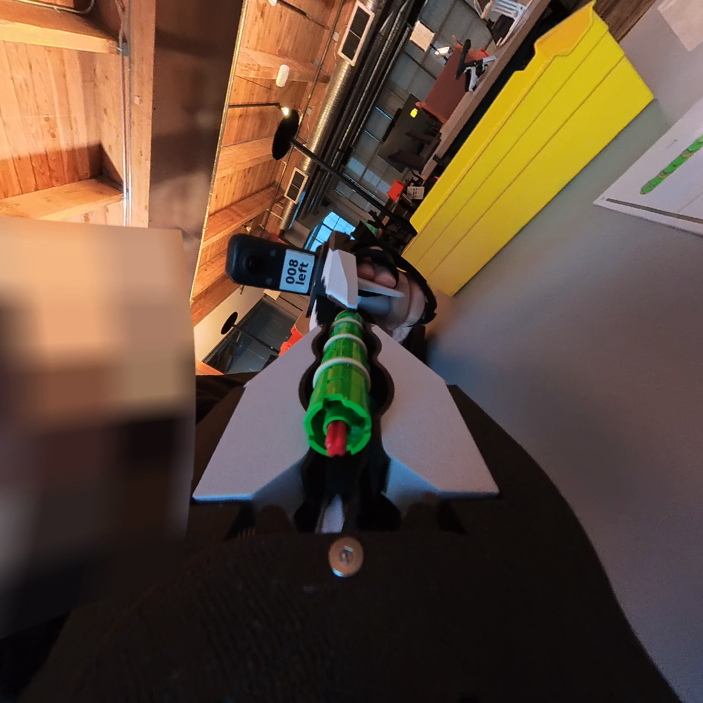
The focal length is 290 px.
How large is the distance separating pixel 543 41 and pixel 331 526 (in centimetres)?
58.7

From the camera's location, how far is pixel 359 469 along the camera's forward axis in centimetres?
9.4

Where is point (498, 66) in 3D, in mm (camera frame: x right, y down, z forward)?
(570, -1107, 1146)

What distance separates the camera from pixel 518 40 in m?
1.09

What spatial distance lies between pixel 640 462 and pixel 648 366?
52mm

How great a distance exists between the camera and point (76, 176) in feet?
9.18

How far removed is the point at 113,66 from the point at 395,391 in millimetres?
3768

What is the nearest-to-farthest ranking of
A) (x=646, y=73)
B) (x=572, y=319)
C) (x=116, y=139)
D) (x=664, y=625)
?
(x=664, y=625) → (x=572, y=319) → (x=646, y=73) → (x=116, y=139)

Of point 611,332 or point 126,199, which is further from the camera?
point 126,199

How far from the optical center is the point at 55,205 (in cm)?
256.5

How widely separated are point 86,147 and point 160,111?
31.58 inches

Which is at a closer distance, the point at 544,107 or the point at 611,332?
the point at 611,332

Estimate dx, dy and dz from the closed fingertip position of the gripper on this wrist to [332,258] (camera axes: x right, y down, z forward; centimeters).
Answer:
(-1.1, -4.8, 4.2)

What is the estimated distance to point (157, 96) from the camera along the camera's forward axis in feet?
8.23

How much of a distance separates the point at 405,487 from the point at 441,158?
1.64 m

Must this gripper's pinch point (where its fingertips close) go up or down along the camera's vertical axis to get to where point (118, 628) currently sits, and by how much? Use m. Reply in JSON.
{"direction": "down", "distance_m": 0.053}

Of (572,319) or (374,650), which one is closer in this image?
(374,650)

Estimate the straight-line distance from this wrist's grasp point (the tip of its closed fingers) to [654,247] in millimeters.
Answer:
204

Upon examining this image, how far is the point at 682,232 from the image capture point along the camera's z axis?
0.581 feet

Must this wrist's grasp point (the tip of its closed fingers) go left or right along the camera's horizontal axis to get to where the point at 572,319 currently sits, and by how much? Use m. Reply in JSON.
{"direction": "right", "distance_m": 0.162}

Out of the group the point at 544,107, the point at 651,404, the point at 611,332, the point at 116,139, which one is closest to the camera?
the point at 651,404

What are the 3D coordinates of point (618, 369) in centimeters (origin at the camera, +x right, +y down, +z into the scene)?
(15.0, 1.0, 16.5)

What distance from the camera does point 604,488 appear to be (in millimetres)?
140

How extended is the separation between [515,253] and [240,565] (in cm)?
39.6

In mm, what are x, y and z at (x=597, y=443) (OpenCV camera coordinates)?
(128, 48, 154)

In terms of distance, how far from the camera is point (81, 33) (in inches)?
78.06

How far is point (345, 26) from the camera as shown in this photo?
4.92 meters
